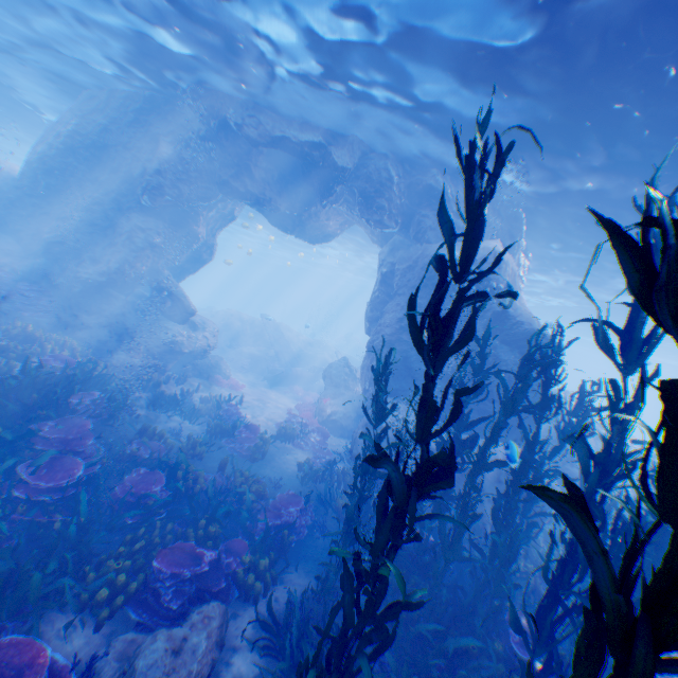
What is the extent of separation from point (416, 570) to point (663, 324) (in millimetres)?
8015

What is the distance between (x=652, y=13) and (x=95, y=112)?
19.9 m

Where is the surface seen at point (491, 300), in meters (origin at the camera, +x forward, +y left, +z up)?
(11.71, -5.25, 1.34)

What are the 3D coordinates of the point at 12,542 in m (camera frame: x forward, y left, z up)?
(6.14, 5.92, -3.69)

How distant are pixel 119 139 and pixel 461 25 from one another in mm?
15405

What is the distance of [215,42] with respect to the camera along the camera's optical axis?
33.9 ft

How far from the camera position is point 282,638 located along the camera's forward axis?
19.7 ft

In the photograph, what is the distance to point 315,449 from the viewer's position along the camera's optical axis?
45.8 feet

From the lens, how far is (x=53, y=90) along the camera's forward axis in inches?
695

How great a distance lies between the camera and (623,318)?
29.4 metres

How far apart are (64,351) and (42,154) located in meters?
10.9

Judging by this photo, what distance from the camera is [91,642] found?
5.50 m

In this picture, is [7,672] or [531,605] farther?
[531,605]

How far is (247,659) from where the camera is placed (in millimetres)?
5844

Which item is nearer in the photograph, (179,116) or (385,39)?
(385,39)

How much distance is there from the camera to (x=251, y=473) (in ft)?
37.3

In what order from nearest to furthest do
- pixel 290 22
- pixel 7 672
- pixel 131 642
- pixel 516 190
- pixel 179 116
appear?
pixel 7 672 → pixel 131 642 → pixel 290 22 → pixel 516 190 → pixel 179 116

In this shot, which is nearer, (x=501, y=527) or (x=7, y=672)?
(x=7, y=672)

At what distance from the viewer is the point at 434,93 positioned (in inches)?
381

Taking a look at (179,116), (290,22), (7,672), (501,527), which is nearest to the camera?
(7,672)

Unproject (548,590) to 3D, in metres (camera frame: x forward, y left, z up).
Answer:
(4.65, -2.87, -3.45)

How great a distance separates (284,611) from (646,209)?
846 centimetres

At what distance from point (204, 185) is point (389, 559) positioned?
16855 mm
